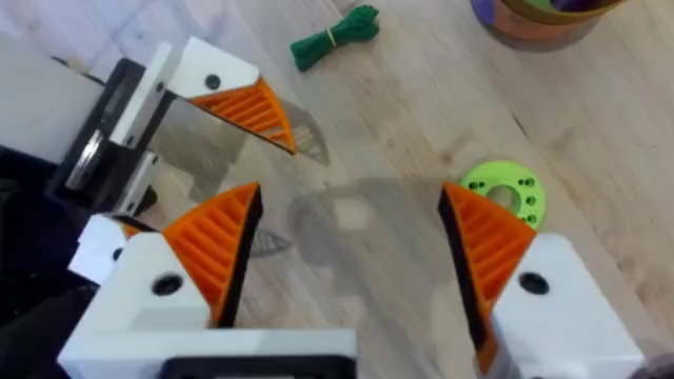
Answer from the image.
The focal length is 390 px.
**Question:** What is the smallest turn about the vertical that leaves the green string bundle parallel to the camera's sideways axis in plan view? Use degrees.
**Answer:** 26°

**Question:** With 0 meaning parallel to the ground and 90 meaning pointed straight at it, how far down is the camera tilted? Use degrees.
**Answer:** 85°

